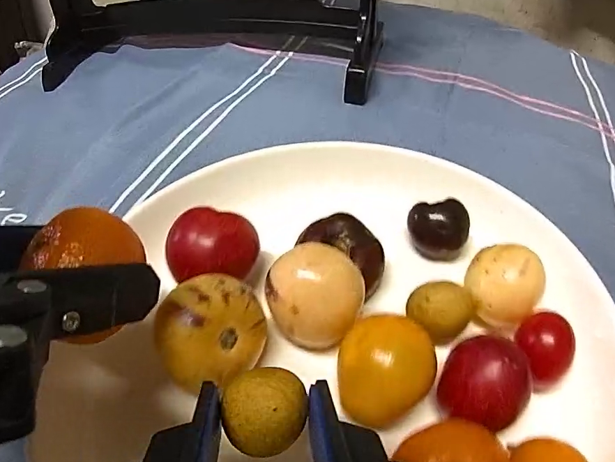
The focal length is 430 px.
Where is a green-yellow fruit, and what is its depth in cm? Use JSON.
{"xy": [263, 401], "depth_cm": 11.1}
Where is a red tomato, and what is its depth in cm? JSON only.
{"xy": [208, 241], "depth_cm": 17.8}
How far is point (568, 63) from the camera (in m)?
0.33
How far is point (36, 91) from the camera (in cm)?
40.2
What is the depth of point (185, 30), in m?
0.39
